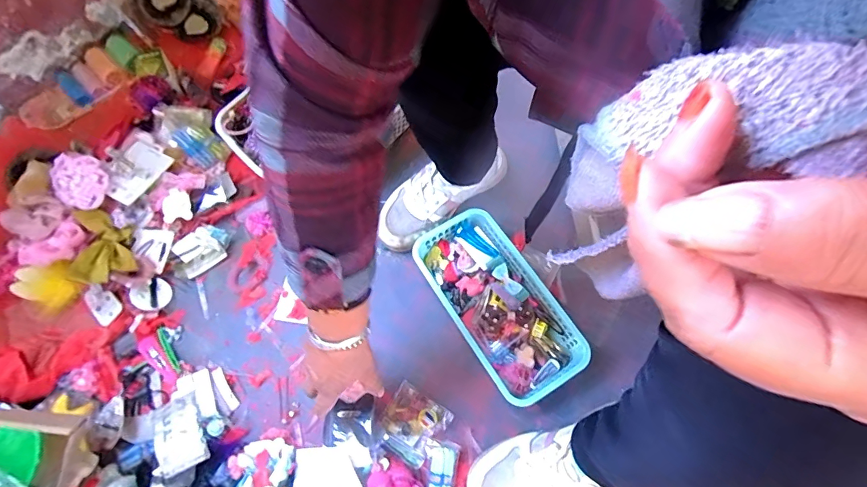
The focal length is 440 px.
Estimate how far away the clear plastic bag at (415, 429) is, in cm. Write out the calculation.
Edges: (426, 396), (388, 451)
Physical size ~ 8.6 cm
Size in the image = sqrt((426 - 388)**2 + (451 - 396)**2) = 67 px
Distance from the camera = focal length * physical size / size in the image = 440 * 8.6 / 67 = 56.5 cm
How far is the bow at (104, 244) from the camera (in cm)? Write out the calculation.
Edges: (99, 209), (99, 284)
Physical size ~ 10.9 cm
Size in the image = 284 - 209 = 75 px
Distance from the camera = focal length * physical size / size in the image = 440 * 10.9 / 75 = 63.9 cm
